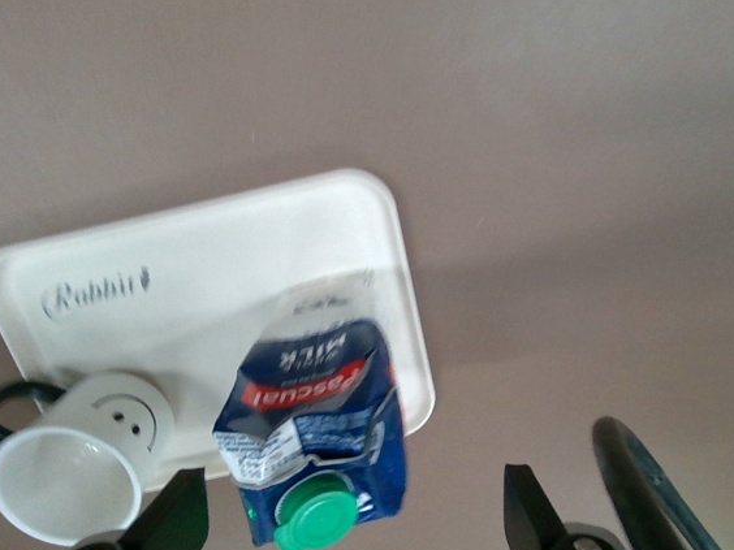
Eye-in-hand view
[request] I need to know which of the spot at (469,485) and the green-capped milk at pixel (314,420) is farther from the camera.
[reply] The spot at (469,485).
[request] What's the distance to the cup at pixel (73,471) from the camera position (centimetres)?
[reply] About 36.5 cm.
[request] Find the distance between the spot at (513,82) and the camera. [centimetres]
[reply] About 35.0 cm.
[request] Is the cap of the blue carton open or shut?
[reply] The cap of the carton is shut.
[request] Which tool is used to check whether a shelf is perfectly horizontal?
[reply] A spirit level
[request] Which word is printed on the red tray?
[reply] The tray is white rather than red, and the word printed on it is "Rabbit".
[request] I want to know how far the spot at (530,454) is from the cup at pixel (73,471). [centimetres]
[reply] About 36.8 cm.
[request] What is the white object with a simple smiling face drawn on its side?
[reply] It is a mug.
